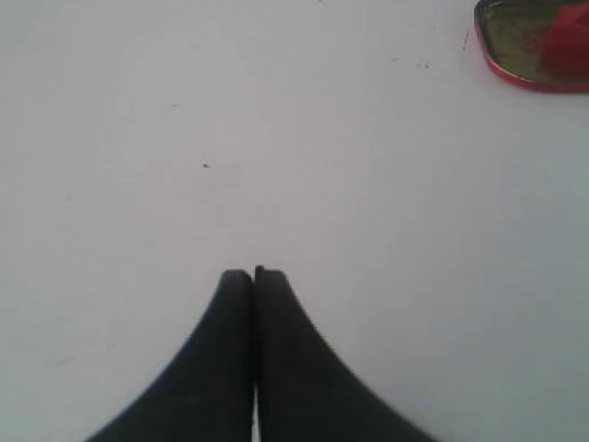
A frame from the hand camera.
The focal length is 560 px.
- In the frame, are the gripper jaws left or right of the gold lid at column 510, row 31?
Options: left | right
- left
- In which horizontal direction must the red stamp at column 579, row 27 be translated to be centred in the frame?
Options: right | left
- left
